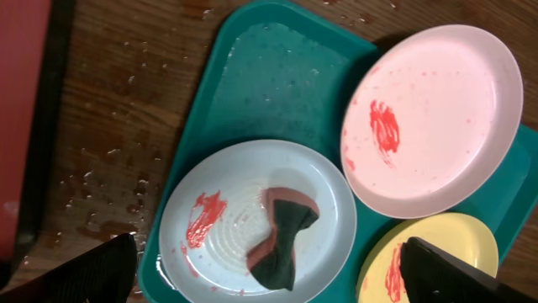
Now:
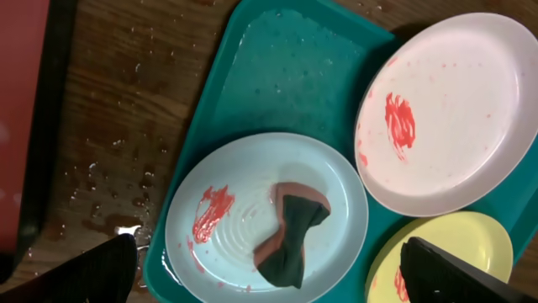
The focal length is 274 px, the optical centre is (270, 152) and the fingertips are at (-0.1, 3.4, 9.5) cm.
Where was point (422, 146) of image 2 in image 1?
[407, 150]
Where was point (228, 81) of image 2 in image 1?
[218, 91]
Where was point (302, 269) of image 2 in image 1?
[293, 272]
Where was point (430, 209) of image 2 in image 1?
[417, 211]
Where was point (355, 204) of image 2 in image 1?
[343, 208]
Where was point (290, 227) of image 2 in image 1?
[280, 231]
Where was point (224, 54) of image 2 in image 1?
[214, 65]
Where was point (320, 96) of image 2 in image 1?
[307, 104]
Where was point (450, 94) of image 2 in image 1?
[431, 101]
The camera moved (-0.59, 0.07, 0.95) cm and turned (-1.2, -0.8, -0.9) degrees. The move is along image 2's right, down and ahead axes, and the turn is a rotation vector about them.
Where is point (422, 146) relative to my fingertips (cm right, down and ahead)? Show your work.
Same point in image 1: (407, 150)
Lens distortion: small, but there's too little parallax to triangulate reliably
Depth by eye ≈ 27.0 cm
Right of the camera = (x − centre x) × depth / focal length = (422 − 270) × 27.0 / 274 = 15.0 cm
Down from the camera = (y − centre y) × depth / focal length = (146 − 152) × 27.0 / 274 = -0.6 cm
From the fingertips = (right, down, depth) − fingertips = (15.0, -0.6, 27.0) − (-0.1, 3.4, 9.5) = (15.1, -4.0, 17.5) cm
Would the fingertips close on that exact spot? no
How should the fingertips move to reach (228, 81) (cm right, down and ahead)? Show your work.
Same point in image 1: (218, 91)
Lens distortion: small
Without the rotation = (218, 91) rotated by (1.2, 0.8, 0.9) degrees = (223, 84)
Parallax in x = 223 − 228 = -5 px, too small to triangulate
Depth by eye ≈ 22.6 cm
Right of the camera = (x − centre x) × depth / focal length = (228 − 270) × 22.6 / 274 = -3.5 cm
Down from the camera = (y − centre y) × depth / focal length = (81 − 152) × 22.6 / 274 = -5.9 cm
From the fingertips = (right, down, depth) − fingertips = (-3.5, -5.9, 22.6) − (-0.1, 3.4, 9.5) = (-3.4, -9.3, 13.1) cm
Would the fingertips close on that exact spot? no
